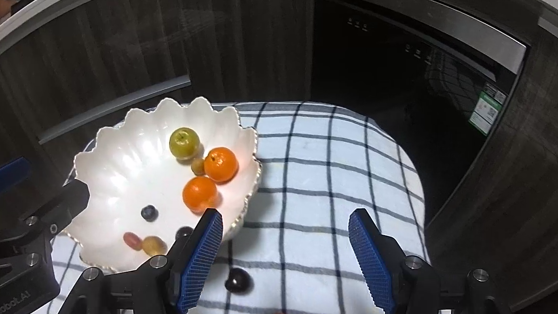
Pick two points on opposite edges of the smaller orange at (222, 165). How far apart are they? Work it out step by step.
Real size ≈ 4.4 cm
Endpoints: (207, 155), (235, 174)
Size in pixels = √((235 − 207)² + (174 − 155)²) = 34 px
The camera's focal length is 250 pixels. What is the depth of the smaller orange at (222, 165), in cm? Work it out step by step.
Depth = focal length × real size / size in pixels = 250 × 4.4 / 34 = 32.4 cm
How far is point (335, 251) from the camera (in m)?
0.259
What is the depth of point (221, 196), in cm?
31.3
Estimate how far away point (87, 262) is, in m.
0.169
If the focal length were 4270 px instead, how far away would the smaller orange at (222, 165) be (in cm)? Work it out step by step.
Depth = focal length × real size / size in pixels = 4270 × 4.4 / 34 = 552.6 cm
